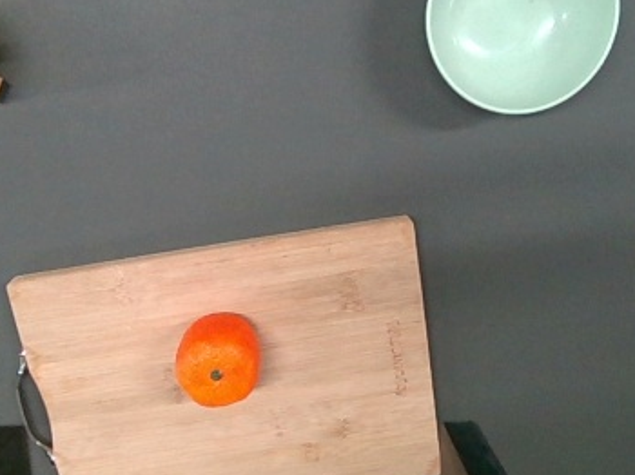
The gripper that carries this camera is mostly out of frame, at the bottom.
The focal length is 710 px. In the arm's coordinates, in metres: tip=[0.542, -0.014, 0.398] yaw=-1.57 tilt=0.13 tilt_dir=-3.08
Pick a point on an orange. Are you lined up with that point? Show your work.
Orange: at (218, 350)
Where the gripper would land: (265, 170)
Gap right in the picture ≈ -0.038 m
Gap up in the picture ≈ -0.125 m
Picture right, in the arm's axes = (cos(yaw), sin(yaw)) = (cos(-1.57), sin(-1.57)) = (0.001, -1.000)
Picture up, in the arm's axes = (-sin(yaw), cos(yaw)) = (1.000, 0.001)
Move = gap right × picture right + gap up × picture up = -0.038 × (0.001, -1.000) + (-0.125) × (1.000, 0.001) = (-0.125, 0.038) m
Goal = tip + move = (0.542, -0.014) + (-0.125, 0.038) = (0.417, 0.024) m
Distance to move = √((-0.125)² + 0.038²) = 0.131 m
Lined up (within 0.02 m)? 0.131 ≥ 0.02, so no
